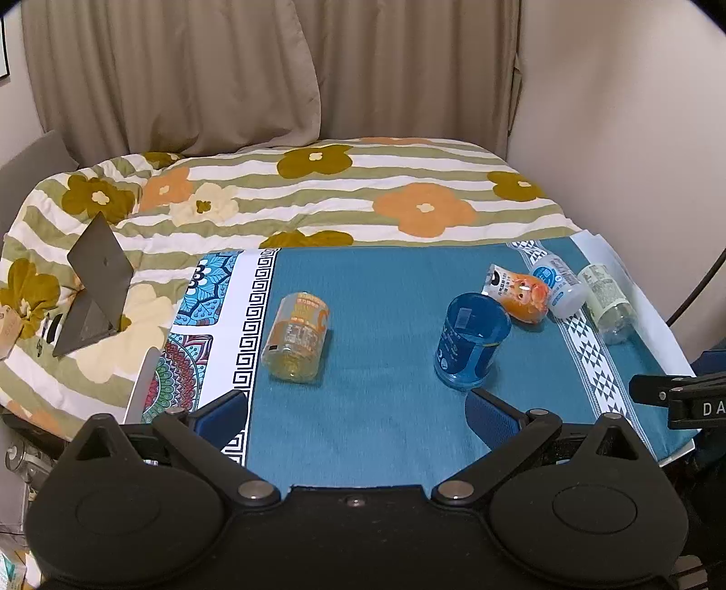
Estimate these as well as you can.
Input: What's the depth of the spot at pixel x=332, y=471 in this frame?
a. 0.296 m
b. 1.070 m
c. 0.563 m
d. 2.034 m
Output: a
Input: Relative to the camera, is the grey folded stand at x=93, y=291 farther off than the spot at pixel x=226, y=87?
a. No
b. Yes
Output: a
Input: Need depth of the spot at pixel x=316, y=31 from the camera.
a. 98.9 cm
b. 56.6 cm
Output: a
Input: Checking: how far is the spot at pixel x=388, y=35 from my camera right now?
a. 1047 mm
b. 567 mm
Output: a
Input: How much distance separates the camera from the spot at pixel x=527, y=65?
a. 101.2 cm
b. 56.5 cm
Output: a
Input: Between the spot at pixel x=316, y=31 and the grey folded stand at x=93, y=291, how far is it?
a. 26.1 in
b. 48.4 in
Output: b
